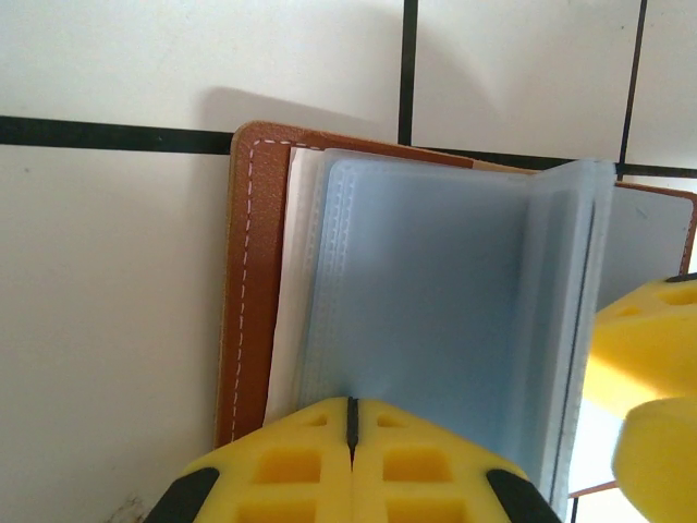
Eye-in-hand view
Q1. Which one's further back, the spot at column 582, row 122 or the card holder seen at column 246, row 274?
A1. spot at column 582, row 122

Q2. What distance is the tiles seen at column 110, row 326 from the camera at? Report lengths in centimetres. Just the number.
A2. 7

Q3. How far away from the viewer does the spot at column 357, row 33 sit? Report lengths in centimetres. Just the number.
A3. 9

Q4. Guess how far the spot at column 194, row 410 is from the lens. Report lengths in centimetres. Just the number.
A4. 8

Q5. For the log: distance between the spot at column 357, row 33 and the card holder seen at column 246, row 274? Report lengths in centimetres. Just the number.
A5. 5

